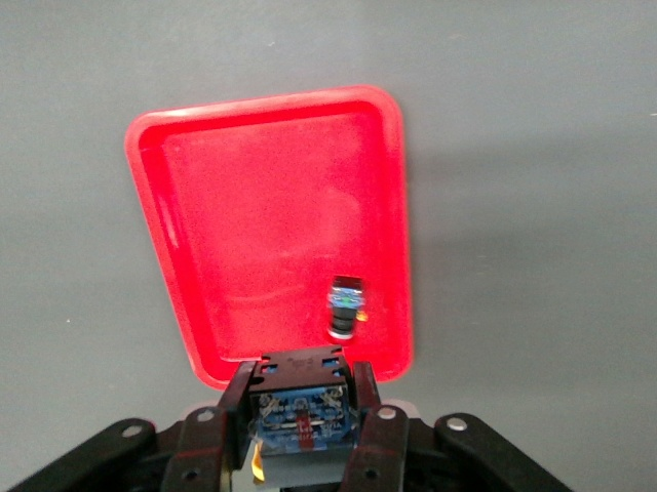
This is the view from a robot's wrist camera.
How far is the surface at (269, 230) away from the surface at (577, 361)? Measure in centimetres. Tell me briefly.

Just about 40.6 centimeters.

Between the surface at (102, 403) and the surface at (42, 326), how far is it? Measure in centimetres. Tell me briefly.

It comes to 13.5 centimeters.

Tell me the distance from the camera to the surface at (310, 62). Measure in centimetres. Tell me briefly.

About 37.3 centimeters from the camera.

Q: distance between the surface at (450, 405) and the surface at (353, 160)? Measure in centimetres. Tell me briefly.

The distance is about 34.5 centimeters.

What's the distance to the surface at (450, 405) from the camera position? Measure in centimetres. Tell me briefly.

Looks like 52.1 centimeters.

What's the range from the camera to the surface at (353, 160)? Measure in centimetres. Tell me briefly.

Roughly 40.5 centimeters from the viewpoint.

